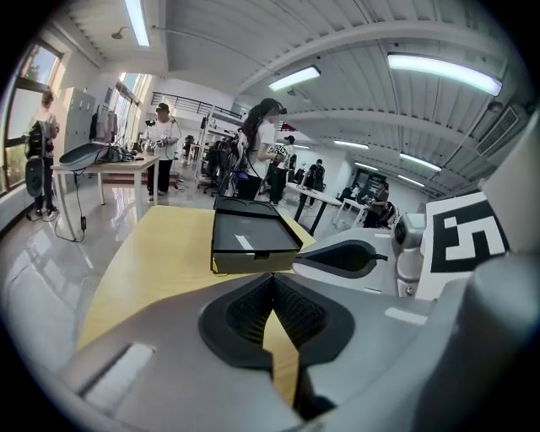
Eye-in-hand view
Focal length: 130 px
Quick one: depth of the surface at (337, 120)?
19.8ft
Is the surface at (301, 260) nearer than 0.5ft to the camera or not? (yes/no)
no
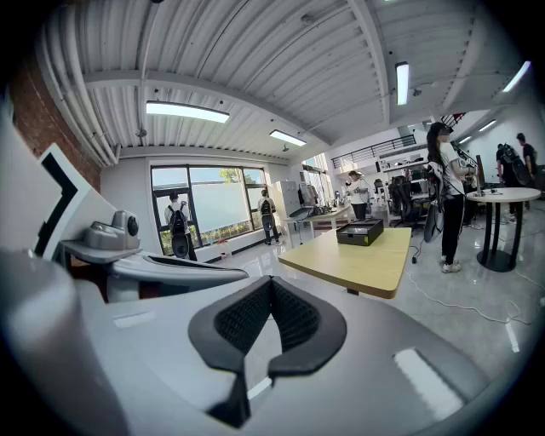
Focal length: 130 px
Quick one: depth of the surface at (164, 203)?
17.2ft
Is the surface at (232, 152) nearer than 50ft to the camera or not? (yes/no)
yes
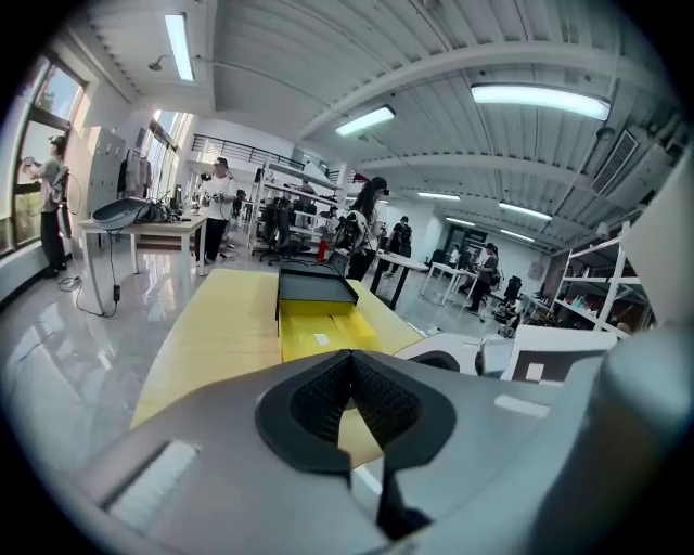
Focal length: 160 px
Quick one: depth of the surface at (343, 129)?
14.3ft
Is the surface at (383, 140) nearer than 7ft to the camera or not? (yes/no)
no
